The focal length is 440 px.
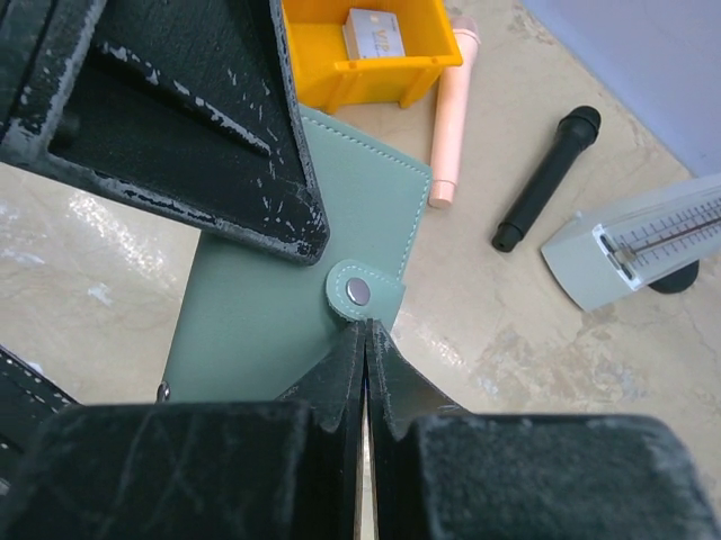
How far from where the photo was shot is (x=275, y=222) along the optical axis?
0.390 feet

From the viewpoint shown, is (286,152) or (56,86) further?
(286,152)

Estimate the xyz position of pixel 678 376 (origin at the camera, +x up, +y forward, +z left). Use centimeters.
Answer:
(-12.4, 54.7, -38.6)

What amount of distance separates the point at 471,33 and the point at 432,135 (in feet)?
0.406

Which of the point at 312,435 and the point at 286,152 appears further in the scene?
the point at 286,152

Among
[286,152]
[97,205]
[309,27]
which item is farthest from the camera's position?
[309,27]

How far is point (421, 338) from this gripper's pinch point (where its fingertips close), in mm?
297

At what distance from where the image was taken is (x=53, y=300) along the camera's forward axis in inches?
13.31

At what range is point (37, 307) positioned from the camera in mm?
334

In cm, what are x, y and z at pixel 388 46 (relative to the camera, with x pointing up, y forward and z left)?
(24.4, 46.6, -2.0)

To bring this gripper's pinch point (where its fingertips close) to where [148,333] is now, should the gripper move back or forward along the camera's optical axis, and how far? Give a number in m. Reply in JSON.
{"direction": "forward", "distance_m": 0.206}

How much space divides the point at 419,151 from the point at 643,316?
1.147 ft

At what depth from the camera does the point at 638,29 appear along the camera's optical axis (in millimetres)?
583

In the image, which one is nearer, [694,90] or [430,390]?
[430,390]

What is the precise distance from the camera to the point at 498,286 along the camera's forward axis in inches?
19.04

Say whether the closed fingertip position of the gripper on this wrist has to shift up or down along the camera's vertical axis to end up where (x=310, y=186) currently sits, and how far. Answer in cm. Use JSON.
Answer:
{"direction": "up", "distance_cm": 4.3}

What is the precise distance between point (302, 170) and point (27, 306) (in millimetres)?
325

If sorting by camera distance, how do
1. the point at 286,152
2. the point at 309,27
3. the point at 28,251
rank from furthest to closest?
the point at 309,27
the point at 28,251
the point at 286,152

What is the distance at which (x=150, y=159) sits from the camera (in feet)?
0.295

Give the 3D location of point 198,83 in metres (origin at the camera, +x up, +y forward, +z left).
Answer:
(0.041, 0.093, 0.036)

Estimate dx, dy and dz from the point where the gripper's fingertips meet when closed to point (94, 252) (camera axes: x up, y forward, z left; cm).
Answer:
(3.8, 20.6, 22.2)

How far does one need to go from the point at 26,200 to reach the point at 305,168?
1.126ft

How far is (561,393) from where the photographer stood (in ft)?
1.574

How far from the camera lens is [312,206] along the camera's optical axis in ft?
0.412

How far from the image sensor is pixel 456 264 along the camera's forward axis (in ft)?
1.547

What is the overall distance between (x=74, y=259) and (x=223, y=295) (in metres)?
0.297

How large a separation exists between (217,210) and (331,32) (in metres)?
0.452
